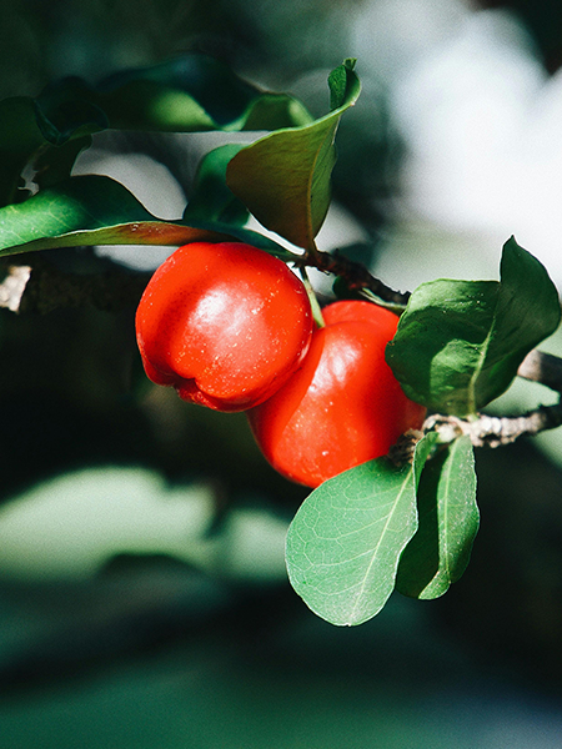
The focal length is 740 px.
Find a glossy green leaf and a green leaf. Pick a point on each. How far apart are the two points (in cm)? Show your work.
Glossy green leaf: at (354, 538), depth ≈ 8.1 cm
Green leaf: at (172, 99), depth ≈ 10.0 cm
Difference across the image ≈ 6.0 cm
Depth difference = 10.0 − 8.1 = 1.9 cm
Total distance = √(difference across the image² + depth difference²) = √(6.0² + 1.9²) = 6.3 cm
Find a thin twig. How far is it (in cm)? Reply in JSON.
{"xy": [354, 276], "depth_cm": 9.3}
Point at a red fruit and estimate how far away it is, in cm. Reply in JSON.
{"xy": [337, 400], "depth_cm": 8.3}
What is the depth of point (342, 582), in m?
0.078
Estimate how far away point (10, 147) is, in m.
0.088
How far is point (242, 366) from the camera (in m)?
0.076
